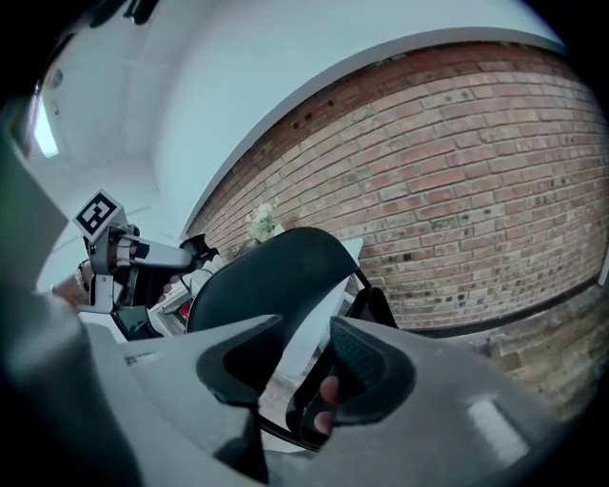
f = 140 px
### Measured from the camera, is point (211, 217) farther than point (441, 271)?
Yes.

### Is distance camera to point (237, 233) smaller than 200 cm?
Yes.

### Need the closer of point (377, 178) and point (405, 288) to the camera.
Point (377, 178).

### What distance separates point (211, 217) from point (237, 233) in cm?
41.0 cm.

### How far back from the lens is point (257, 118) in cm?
49.9 cm.

